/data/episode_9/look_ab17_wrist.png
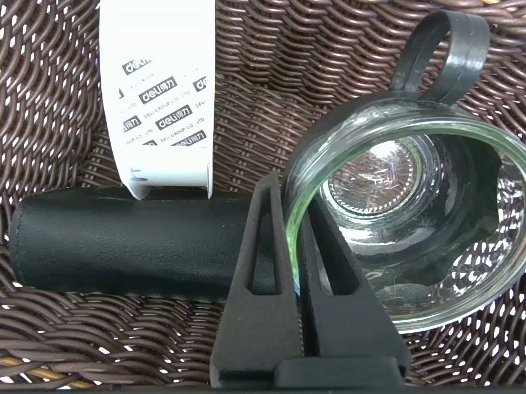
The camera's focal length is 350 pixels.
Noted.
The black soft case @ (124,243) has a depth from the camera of 5.8 inches.
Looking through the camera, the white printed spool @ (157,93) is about 4.7 inches away.
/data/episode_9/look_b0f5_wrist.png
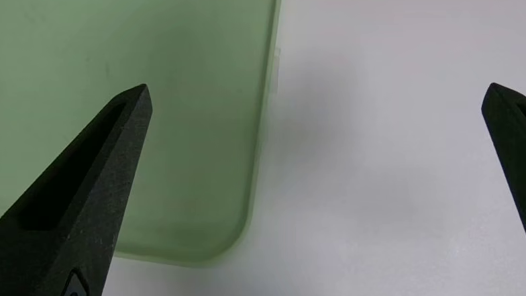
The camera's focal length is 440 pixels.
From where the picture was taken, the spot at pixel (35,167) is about 11.2 inches away.
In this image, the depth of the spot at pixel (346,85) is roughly 10.9 inches.
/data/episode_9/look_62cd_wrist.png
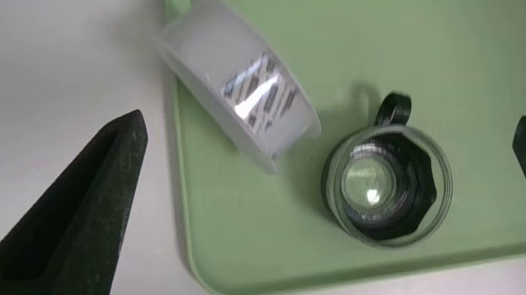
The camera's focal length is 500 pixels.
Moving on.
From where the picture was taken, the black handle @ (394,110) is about 12.5 inches away.
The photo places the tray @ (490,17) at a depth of 14.4 inches.
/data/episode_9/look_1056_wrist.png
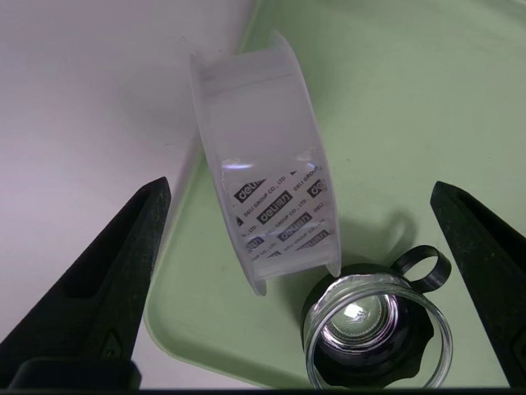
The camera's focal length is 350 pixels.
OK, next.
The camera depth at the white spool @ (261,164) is 4.4 inches.
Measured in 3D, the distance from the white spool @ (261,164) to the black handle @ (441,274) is 5.1 inches.
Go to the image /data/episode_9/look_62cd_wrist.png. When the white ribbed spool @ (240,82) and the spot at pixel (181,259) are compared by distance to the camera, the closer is the white ribbed spool @ (240,82).
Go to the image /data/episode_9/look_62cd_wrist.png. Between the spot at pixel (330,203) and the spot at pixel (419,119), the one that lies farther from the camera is the spot at pixel (419,119).
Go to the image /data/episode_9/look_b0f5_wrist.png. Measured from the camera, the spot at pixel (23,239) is 3.0 inches away.
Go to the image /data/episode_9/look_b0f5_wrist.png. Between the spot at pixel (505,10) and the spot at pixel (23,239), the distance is 12.0 inches.
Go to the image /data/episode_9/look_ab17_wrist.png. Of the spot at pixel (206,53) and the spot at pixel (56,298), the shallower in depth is the spot at pixel (206,53).
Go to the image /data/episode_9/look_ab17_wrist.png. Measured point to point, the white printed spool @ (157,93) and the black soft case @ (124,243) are 2.6 inches apart.
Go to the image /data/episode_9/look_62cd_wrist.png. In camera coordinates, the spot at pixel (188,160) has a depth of 13.0 inches.
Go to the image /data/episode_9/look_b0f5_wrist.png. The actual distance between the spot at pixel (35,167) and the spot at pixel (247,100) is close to 5.6 inches.
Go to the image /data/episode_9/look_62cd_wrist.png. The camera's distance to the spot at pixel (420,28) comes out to 14.0 inches.
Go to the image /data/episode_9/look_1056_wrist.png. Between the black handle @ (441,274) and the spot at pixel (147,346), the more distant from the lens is the spot at pixel (147,346).
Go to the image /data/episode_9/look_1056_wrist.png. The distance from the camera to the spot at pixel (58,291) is 3.0 inches.
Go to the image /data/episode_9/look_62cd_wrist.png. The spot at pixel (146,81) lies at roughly 12.9 inches from the camera.
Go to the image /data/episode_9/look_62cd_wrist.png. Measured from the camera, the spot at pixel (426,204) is 12.5 inches away.
